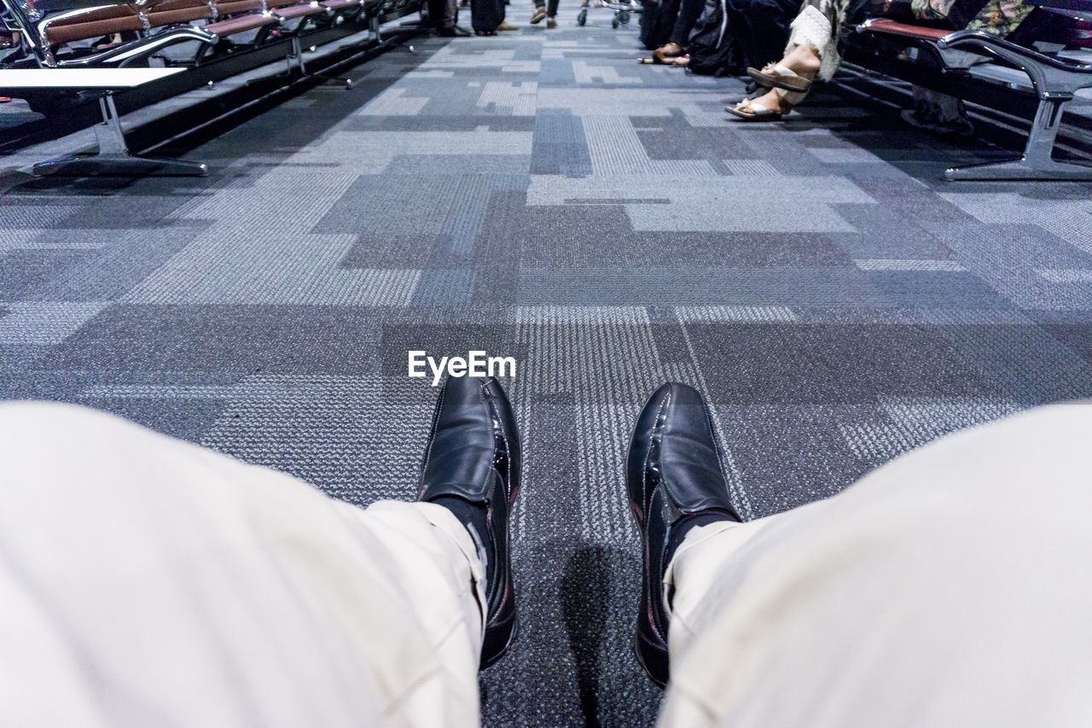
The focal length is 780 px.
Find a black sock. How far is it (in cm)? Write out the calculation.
Position in the image: (474, 528)
Opposite edges: (455, 495), (488, 596)
Size in the image = sqrt((488 - 455)^2 + (596 - 495)^2) = 106 px
Physical size: about 9.0 cm
Distance = focal length * physical size / size in the image = 780 * 9.0 / 106 = 66.2 cm
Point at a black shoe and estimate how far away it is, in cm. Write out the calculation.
Position in the image: (670, 501)
Opposite edges: (652, 680), (682, 385)
Size in the image = sqrt((682 - 652)^2 + (680 - 385)^2) = 297 px
Physical size: about 28.2 cm
Distance = focal length * physical size / size in the image = 780 * 28.2 / 297 = 74.1 cm
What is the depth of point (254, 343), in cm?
104.2
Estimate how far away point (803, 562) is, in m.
0.378
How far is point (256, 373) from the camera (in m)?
0.986
